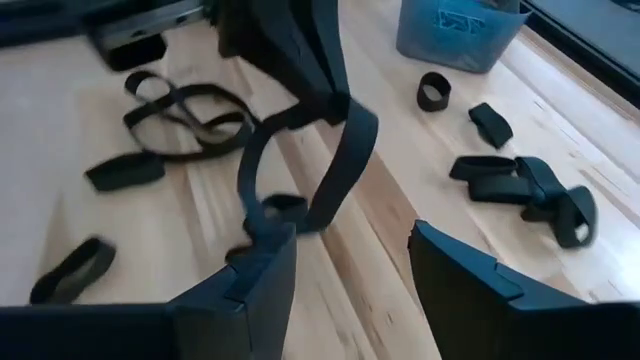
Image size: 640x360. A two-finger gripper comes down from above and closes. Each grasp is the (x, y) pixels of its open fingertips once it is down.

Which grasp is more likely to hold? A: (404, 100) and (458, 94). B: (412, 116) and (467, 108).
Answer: A

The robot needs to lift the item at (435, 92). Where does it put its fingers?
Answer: [[407, 96], [454, 95]]

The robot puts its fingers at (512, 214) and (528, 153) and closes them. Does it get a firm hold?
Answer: Yes

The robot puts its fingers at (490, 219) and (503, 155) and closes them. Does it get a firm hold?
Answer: Yes

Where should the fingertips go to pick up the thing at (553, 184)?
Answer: [[511, 215], [531, 154]]

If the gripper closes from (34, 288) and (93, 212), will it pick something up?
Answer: No

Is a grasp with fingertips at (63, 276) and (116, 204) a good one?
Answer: No

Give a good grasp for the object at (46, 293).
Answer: [[13, 317], [135, 232]]

